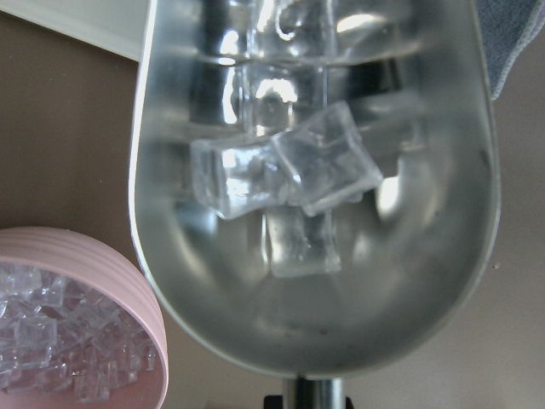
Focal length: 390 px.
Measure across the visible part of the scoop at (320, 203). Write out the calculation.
Actual size ≈ 17.4 cm
Edge pixels: (129, 203), (498, 203)
Apparent size = 498 − 129 = 369 px
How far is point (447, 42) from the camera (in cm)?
19.3
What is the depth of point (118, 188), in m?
0.316
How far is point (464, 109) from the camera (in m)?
0.199
